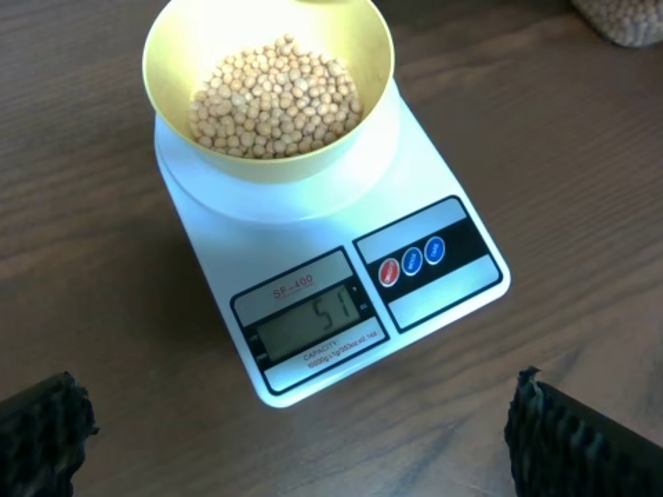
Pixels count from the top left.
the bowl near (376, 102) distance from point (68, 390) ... 0.173 meters
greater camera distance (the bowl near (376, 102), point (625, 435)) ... the bowl near (376, 102)
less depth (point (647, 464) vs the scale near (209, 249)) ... point (647, 464)
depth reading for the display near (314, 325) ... 0.233 meters
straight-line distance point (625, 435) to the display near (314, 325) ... 0.170 meters
